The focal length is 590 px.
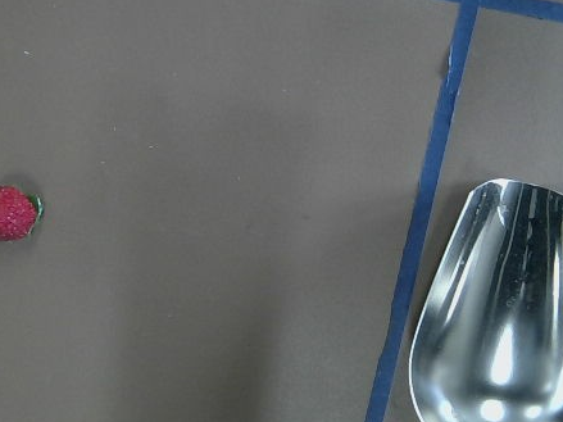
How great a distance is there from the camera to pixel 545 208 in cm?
31.4

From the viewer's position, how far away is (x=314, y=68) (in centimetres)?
32.8

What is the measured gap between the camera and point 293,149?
33.1cm

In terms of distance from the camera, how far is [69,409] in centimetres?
35.0

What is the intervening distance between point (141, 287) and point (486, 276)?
0.19 m

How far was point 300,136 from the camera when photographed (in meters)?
0.33

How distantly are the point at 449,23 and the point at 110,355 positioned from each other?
0.878 feet

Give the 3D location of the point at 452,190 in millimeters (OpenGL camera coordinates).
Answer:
(94, 11, -325)

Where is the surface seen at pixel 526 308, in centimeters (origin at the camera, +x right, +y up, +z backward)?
(12.8, -5.1, -31.0)

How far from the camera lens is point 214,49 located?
1.089 ft

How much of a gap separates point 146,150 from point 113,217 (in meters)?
0.04

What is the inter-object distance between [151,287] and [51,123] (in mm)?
111

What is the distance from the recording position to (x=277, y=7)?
0.33 meters

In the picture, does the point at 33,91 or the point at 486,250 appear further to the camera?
the point at 33,91

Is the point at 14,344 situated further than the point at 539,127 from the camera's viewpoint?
Yes

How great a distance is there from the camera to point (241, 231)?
33.6cm

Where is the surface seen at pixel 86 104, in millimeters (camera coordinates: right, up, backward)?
(-112, 61, -340)

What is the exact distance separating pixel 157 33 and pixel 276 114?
0.269ft

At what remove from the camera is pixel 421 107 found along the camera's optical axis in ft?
1.06

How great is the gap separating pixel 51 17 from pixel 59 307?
16.8 centimetres
